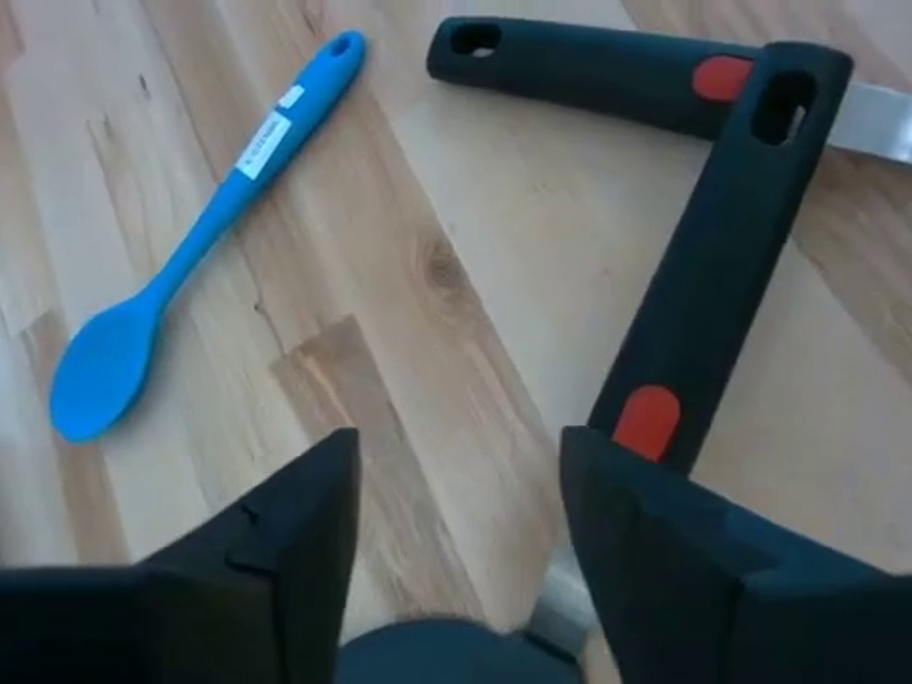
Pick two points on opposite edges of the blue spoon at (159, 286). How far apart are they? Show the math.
True span ≈ 18.9 cm
Opposite edges: (60, 432), (323, 46)
Apparent span = √((323 − 60)² + (432 − 46)²) = 467 px
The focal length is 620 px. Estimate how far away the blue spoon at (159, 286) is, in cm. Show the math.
Depth = focal length × true span ÷ apparent span = 620 × 18.9 ÷ 467 = 25.1 cm
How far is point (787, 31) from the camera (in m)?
0.181
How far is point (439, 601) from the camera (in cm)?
19.7
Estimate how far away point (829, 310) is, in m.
0.166
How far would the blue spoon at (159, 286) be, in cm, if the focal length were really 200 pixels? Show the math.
Depth = focal length × true span ÷ apparent span = 200 × 18.9 ÷ 467 = 8.1 cm
